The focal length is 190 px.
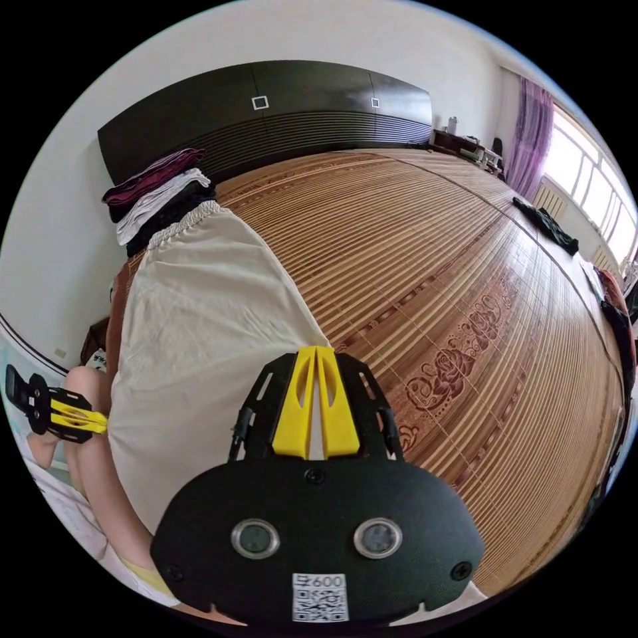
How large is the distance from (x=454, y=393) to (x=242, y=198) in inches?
41.90

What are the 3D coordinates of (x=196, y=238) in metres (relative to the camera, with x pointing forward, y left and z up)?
(0.510, 0.395, 0.294)

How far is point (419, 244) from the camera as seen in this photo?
480mm

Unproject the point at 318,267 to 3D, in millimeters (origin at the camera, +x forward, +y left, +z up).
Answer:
(461, -8, 150)

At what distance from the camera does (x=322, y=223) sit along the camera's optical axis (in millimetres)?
558

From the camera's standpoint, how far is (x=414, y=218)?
54.8cm

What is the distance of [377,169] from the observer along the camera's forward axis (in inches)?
32.42

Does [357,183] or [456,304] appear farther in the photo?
[357,183]

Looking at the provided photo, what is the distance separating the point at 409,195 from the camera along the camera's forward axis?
642 millimetres

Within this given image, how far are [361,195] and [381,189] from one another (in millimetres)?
132

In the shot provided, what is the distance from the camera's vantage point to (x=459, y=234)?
19.70 inches

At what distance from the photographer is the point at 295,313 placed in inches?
14.73

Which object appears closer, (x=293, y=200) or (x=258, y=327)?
(x=258, y=327)

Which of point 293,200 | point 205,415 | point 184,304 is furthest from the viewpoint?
point 293,200

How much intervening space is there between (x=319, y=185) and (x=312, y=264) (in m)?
0.553

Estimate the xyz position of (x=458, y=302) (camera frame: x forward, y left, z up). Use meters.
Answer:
(0.375, -0.349, 0.058)

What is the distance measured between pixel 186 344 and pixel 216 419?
0.183 meters

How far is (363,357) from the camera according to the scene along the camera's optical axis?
13.40 inches

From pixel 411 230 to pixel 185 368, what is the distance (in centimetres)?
73.0

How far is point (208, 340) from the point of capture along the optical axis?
1.178 feet

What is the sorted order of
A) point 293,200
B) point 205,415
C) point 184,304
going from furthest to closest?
point 293,200 > point 184,304 > point 205,415

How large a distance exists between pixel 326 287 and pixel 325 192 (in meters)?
0.537
